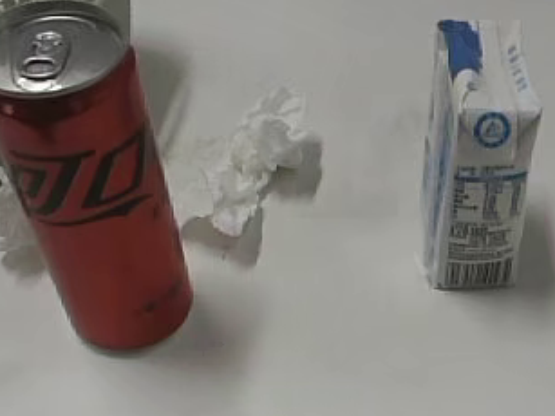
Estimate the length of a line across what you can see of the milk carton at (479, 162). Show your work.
Real size ≈ 11.6 cm
Edges: (469, 287), (492, 22)
Size in pixels = √((492 − 469)² + (287 − 22)²) = 266 px
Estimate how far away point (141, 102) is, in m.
0.316
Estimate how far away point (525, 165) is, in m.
0.359
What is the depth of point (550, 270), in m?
0.428
